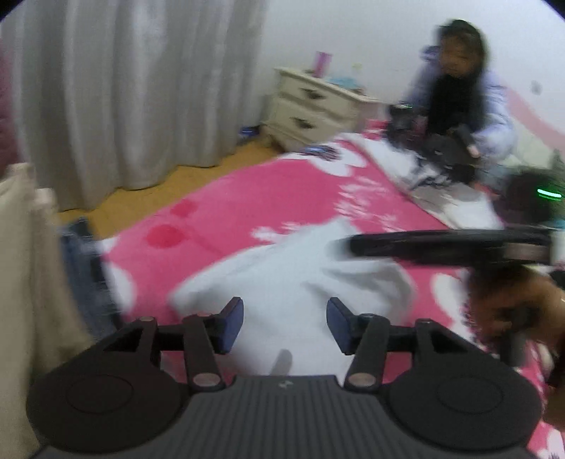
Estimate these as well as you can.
Between the surface at (147,118) and the surface at (295,143), how much farther out is the latter? (in inches)
About 20.7 in.
From this vantage point, how far off is the surface at (381,397)? (in inches)
About 2.1 in.
Is the surface at (295,291) located more distant from the camera compared to the surface at (197,58)? Answer yes or no.
No.
Please compute the straight-line distance between the surface at (304,259) and the surface at (295,291). (in inches)
About 1.6 in.
Distance of the surface at (393,183) from the lens? (in inches)
About 21.0 in.
Estimate depth: the surface at (304,259). (in inches)
About 10.2 in.
what's the real distance the surface at (295,143) to the surface at (147,118)
(in inches)
About 32.9 in.
